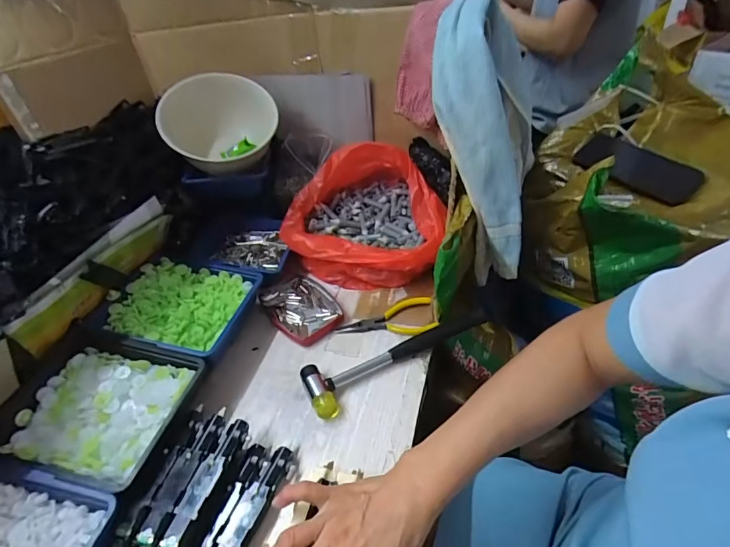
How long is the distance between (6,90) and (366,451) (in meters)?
0.672

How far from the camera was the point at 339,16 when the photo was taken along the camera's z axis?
0.593m

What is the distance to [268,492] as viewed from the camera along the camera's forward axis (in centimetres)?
38.0

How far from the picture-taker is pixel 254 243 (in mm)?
656

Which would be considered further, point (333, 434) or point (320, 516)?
point (333, 434)

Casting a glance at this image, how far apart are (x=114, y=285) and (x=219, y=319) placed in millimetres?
133

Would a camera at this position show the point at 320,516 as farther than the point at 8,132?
No

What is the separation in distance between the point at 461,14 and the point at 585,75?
797mm

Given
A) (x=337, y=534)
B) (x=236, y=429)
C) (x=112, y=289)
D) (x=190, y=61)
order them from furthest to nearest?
(x=190, y=61), (x=112, y=289), (x=236, y=429), (x=337, y=534)

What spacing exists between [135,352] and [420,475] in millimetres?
337

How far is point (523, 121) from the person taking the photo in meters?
0.568

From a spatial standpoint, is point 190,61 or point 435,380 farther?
point 435,380

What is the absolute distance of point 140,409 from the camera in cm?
43.6

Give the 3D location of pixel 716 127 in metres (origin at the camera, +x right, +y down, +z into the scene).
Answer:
(0.550, -0.228, 0.659)

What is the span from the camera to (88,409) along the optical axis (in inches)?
16.95

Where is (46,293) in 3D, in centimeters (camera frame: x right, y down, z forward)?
(-32.0, 2.0, 42.2)

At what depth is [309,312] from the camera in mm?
572

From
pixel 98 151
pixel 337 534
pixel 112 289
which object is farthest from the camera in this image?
pixel 98 151

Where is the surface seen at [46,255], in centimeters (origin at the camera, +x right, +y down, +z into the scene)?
(-34.2, -1.9, 45.1)

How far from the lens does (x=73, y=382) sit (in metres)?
0.447

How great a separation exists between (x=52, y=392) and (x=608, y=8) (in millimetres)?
1224

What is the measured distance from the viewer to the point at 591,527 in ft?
1.226

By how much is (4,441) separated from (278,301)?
1.039ft
